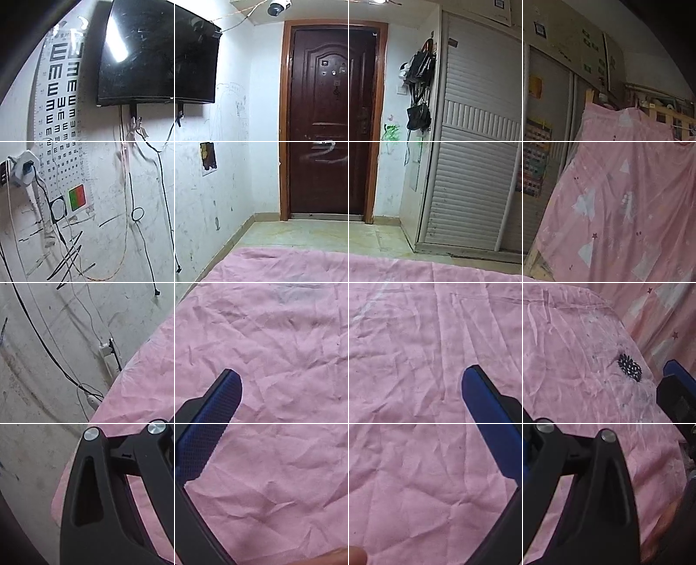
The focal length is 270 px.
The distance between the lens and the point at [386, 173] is 228.5 cm.
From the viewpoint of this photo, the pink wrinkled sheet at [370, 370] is 19.0 cm away.
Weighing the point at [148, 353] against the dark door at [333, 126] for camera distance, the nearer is the point at [148, 353].
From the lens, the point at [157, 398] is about 14.3 cm away.
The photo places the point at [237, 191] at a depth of 201.1 cm.
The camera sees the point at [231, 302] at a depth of 24.1 cm.
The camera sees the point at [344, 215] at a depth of 257.4 cm.
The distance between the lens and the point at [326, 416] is 15.6 cm.
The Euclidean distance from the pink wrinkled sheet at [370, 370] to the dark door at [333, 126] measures 252.0 cm.
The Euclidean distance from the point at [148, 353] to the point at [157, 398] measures 5.3 cm.
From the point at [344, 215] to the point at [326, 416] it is 257.2 cm.
